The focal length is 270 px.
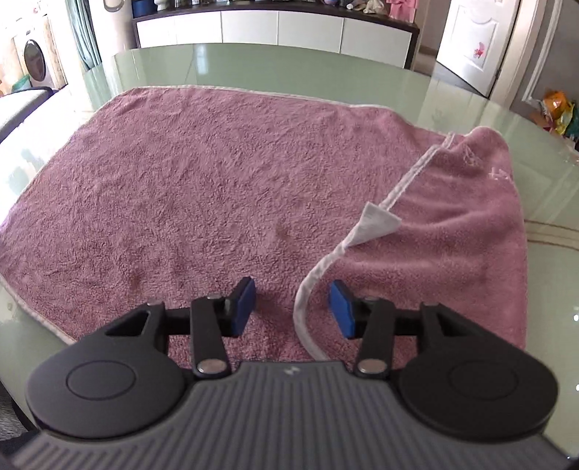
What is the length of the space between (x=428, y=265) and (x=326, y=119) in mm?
175

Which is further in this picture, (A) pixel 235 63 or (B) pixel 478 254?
(A) pixel 235 63

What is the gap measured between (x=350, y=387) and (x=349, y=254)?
0.120m

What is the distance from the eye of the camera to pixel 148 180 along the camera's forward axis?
0.203 meters

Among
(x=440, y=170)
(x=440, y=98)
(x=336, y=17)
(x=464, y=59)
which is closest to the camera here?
(x=440, y=170)

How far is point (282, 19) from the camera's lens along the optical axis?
118.9 centimetres

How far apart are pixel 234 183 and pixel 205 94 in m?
0.173

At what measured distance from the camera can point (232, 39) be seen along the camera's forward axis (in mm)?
1356

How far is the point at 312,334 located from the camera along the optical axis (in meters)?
0.143

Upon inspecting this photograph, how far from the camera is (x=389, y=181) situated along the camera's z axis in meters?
0.207

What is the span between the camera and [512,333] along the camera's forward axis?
5.43 inches

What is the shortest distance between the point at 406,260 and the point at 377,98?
0.762 feet

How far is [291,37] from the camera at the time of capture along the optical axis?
1271 millimetres

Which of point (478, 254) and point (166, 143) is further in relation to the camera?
point (166, 143)

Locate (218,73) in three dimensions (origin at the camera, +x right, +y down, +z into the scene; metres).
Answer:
(-0.104, -0.232, 0.337)

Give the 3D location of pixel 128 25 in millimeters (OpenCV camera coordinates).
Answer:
(-1300, -1638, 1390)

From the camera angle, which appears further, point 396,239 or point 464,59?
point 464,59

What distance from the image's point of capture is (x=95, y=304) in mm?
140

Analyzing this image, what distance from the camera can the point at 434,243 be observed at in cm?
17.4

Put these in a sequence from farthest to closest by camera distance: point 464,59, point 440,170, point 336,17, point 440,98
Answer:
point 464,59
point 336,17
point 440,98
point 440,170

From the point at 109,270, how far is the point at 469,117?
1.467 feet

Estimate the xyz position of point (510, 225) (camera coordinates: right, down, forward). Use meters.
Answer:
(0.195, -0.006, 0.184)

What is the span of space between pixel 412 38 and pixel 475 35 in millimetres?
1119
